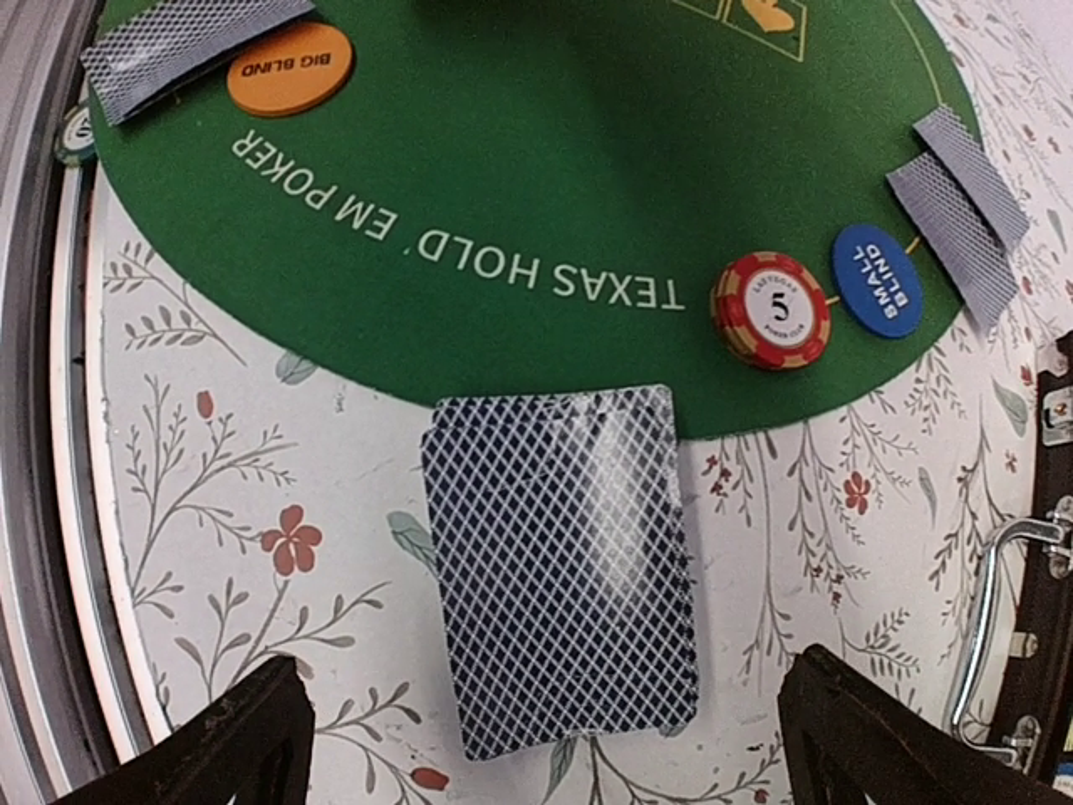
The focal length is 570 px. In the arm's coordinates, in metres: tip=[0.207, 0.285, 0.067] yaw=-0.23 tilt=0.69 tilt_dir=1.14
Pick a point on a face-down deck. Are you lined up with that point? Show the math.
Face-down deck: at (562, 571)
Where the gripper would land, going straight down: (519, 648)
Gap right in the image: about 0.012 m
Gap up in the image: about 0.019 m
Image right, in the arm's axes = (cos(yaw), sin(yaw)) = (cos(-0.23), sin(-0.23)) = (0.974, -0.228)
Image up, in the arm's axes = (-sin(yaw), cos(yaw)) = (0.228, 0.974)
Move = gap right * image right + gap up * image up = 0.012 * (0.974, -0.228) + 0.019 * (0.228, 0.974) = (0.016, 0.016) m
New position = tip + move = (0.207, 0.285) + (0.016, 0.016) = (0.223, 0.301) m
Distance to move = sqrt(0.016^2 + 0.016^2) = 0.023 m
Lined up (within 0.02 m)? 0.023 >= 0.02, so no
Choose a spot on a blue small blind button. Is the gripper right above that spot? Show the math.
Blue small blind button: at (877, 280)
Where the gripper would land, going straight down: (519, 648)
Gap right in the image: about 0.142 m
Gap up in the image: about 0.116 m
Image right, in the arm's axes = (cos(yaw), sin(yaw)) = (cos(-0.23), sin(-0.23)) = (0.974, -0.228)
Image up, in the arm's axes = (-sin(yaw), cos(yaw)) = (0.228, 0.974)
Move = gap right * image right + gap up * image up = 0.142 * (0.974, -0.228) + 0.116 * (0.228, 0.974) = (0.165, 0.081) m
New position = tip + move = (0.207, 0.285) + (0.165, 0.081) = (0.372, 0.366) m
Distance to move = sqrt(0.165^2 + 0.081^2) = 0.184 m
Lined up (within 0.02 m)? 0.184 >= 0.02, so no
